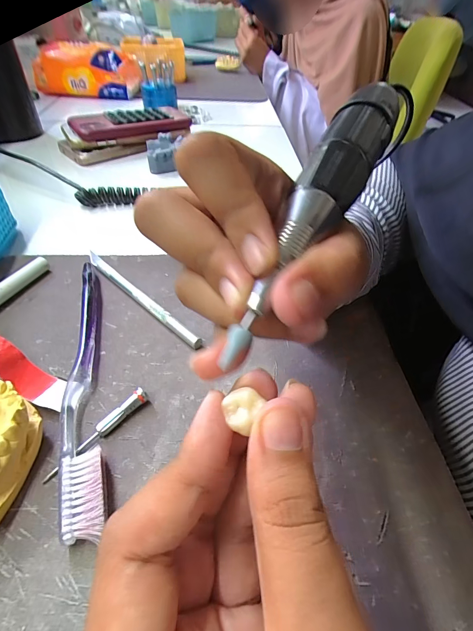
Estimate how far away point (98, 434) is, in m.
0.171
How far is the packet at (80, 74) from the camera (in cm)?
61.2
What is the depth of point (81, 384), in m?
0.191
